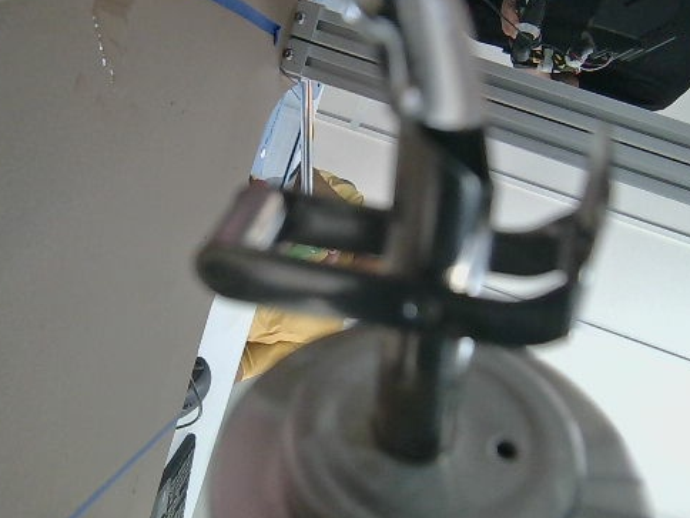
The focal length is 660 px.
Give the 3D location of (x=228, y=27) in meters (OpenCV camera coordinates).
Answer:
(-0.082, -0.162, 0.460)

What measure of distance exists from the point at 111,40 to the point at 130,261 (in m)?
0.16

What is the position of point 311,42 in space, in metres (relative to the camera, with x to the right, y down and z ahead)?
(-0.029, -0.190, 0.576)

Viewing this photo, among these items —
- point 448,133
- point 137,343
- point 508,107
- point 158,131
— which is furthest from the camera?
point 508,107

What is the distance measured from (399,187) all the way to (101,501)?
1.720ft

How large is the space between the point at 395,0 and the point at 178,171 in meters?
0.37

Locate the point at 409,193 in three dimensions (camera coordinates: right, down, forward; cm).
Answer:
(1.3, -1.3, 13.2)

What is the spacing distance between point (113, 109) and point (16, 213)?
8.3 centimetres

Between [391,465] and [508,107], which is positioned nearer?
[391,465]

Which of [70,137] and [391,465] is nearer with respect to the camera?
[391,465]

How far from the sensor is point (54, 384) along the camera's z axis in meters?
0.39

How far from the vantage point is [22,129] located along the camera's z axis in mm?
279

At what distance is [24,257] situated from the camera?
0.32 meters

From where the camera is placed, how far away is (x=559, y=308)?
0.13 m

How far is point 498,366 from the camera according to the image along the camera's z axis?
0.17 meters

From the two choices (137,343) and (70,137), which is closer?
(70,137)

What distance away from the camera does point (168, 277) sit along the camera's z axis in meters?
0.52

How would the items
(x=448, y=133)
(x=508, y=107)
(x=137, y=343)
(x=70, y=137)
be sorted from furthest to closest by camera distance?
(x=508, y=107), (x=137, y=343), (x=70, y=137), (x=448, y=133)

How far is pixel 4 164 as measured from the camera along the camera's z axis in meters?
0.28

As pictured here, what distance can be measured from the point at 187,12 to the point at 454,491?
33.9 centimetres

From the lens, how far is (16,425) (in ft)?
1.20

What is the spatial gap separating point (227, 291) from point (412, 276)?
0.127 feet

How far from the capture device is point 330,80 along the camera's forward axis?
0.58 meters
